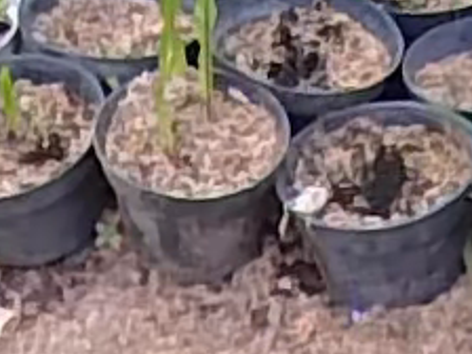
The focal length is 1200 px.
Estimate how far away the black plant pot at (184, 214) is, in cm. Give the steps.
Opposite edges: (216, 73), (216, 281)
Physical size ≈ 14.1 cm
Apparent size = 281 - 73 = 208 px
Distance from the camera = focal length × physical size / apparent size = 1200 × 14.1 / 208 = 81.3 cm
